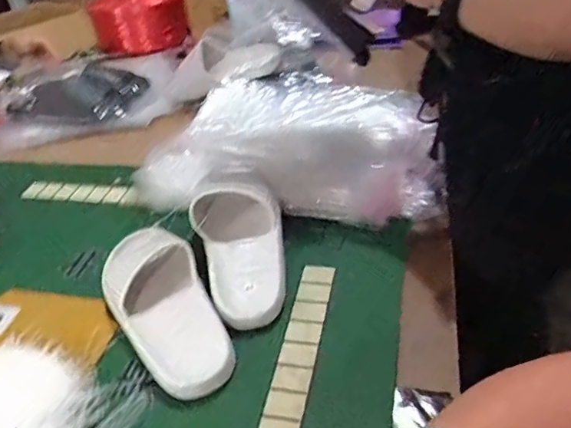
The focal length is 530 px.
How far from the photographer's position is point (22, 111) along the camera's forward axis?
1.09 metres

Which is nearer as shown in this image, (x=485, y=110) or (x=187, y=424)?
(x=187, y=424)

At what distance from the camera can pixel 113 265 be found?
68.8 cm

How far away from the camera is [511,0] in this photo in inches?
23.10

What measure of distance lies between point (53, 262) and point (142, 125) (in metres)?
0.46

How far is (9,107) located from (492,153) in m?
0.93

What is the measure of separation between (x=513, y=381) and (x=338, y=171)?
0.43 metres

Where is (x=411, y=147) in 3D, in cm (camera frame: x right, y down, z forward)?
(19.3, -10.1, 81.8)

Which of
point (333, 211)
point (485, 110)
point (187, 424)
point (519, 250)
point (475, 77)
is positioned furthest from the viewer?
point (519, 250)

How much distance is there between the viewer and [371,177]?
30.40 inches

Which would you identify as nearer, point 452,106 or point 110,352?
point 110,352

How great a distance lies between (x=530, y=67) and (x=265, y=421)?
0.44m

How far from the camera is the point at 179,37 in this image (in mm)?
1457

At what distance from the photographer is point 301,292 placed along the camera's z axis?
64.3 centimetres

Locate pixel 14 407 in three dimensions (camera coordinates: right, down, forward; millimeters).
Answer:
(-263, 189, 511)

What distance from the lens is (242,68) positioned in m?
1.08

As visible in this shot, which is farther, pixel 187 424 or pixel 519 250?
pixel 519 250

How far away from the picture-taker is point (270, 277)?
62.6cm

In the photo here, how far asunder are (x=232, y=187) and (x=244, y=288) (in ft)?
0.44

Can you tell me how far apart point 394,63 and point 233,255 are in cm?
77.1

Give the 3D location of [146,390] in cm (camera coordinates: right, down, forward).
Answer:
(-14.6, 18.4, 55.3)

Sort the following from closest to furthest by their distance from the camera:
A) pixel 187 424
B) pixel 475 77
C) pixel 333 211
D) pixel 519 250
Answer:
pixel 187 424, pixel 475 77, pixel 333 211, pixel 519 250

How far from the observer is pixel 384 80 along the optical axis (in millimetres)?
1298
